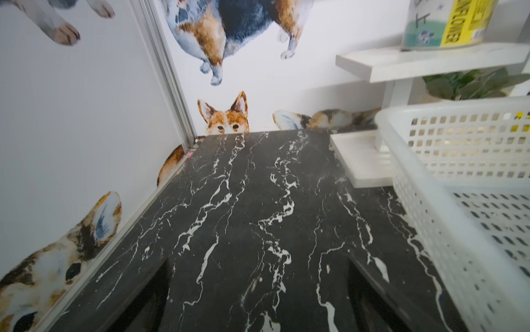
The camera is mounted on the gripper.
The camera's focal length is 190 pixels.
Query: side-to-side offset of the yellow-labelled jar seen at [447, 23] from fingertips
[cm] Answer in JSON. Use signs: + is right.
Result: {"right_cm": 21.9}
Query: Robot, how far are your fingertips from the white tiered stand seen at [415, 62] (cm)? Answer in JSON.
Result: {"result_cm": 24.7}
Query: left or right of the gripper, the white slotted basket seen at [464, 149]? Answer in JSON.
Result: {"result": "right"}
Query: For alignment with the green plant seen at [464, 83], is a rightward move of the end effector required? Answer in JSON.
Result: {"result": true}
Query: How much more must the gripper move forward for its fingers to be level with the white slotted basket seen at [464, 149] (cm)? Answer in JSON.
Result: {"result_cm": 14.9}
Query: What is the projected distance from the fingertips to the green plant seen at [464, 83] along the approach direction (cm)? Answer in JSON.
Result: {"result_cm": 23.0}
